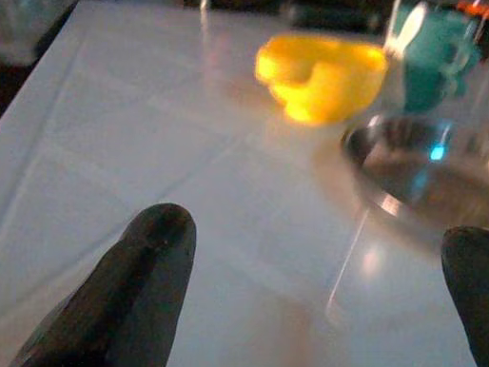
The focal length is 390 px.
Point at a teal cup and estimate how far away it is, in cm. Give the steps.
Pixel: (440, 54)
Endpoints: (441, 10), (441, 99)
Span in pixels = 99 - 10 = 89 px
Physical span ≈ 7.9 cm
Depth = focal length * physical span / span in pixels = 390 * 7.9 / 89 = 34.6 cm
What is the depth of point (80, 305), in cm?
6.1
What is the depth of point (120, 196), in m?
0.215
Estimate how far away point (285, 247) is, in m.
0.200
